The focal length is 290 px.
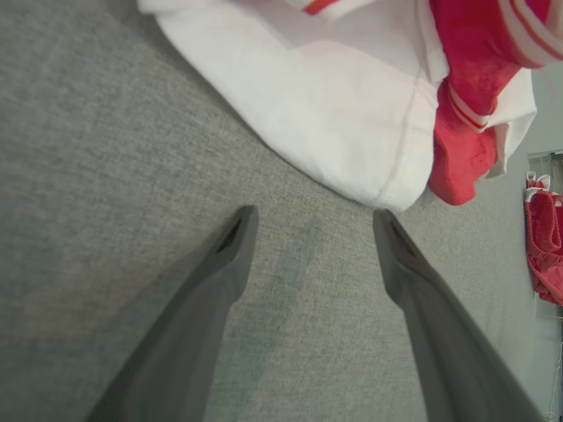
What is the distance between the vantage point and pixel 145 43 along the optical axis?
0.075 metres

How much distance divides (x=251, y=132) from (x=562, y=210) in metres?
0.462

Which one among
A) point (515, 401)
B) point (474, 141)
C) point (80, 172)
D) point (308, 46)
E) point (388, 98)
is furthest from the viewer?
point (474, 141)

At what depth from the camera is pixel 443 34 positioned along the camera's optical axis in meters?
0.132

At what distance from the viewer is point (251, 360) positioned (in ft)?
0.337

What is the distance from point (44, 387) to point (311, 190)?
0.094m

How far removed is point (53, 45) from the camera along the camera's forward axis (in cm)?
6.3

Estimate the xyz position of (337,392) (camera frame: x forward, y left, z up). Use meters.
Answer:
(0.130, -0.025, -0.083)

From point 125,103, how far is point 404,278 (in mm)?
84

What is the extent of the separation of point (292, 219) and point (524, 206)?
1.374ft

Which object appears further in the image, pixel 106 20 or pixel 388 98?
pixel 388 98

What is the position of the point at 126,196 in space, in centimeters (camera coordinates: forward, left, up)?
(7.5, 3.9, 0.4)

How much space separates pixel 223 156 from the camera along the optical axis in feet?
0.293

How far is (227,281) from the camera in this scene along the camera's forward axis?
3.13 inches

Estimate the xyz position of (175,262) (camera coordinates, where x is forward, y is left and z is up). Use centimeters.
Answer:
(8.3, 2.9, -1.4)

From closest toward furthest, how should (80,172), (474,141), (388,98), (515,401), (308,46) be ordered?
(515,401)
(80,172)
(308,46)
(388,98)
(474,141)

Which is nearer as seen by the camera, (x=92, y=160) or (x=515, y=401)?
(x=515, y=401)

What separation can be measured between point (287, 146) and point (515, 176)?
39.1 cm

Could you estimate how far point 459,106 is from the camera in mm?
145

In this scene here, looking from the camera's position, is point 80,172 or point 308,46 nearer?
point 80,172

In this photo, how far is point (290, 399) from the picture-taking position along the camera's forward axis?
11.4cm

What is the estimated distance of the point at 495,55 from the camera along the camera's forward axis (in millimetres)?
123

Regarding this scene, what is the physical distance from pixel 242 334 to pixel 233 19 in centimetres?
10.3
